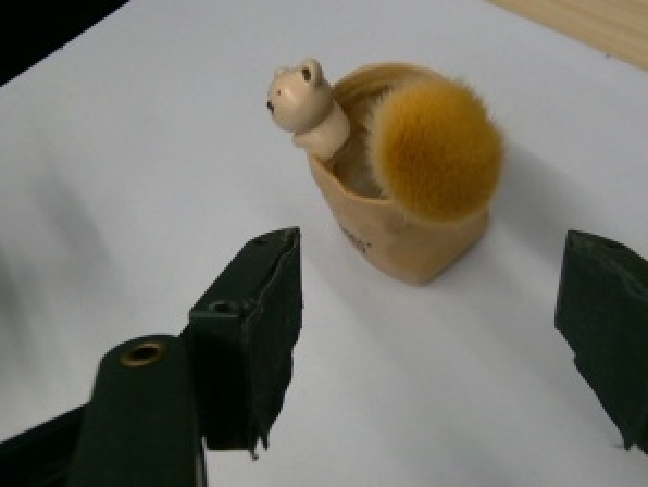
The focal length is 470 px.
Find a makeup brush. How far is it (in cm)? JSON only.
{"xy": [433, 133], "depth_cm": 9.7}
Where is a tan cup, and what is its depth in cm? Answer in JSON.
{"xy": [412, 248], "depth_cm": 20.9}
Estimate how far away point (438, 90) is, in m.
0.098
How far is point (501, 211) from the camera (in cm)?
24.9
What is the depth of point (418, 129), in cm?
9.7
